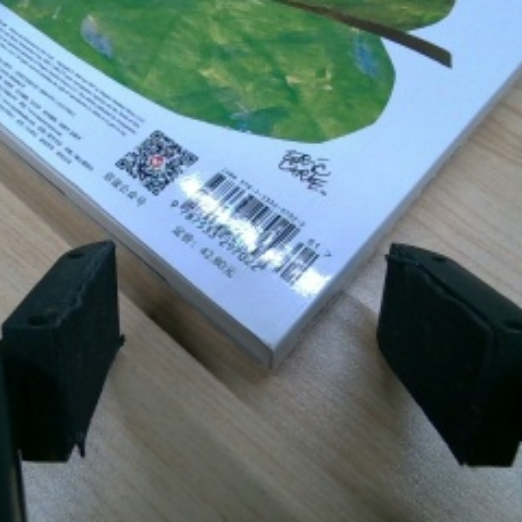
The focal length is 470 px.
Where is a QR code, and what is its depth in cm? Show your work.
Location: (155, 164)
Edges: (138, 178), (177, 143)
Size in the image = sqrt((177 - 138)^2 + (178 - 143)^2) = 52 px
Actual size ≈ 1.1 cm
Depth = focal length * actual size / size in the image = 470 * 1.1 / 52 = 9.9 cm
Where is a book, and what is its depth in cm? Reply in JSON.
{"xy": [244, 127], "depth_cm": 10.2}
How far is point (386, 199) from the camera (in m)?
0.093
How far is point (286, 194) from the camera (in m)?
0.094
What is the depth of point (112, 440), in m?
0.099
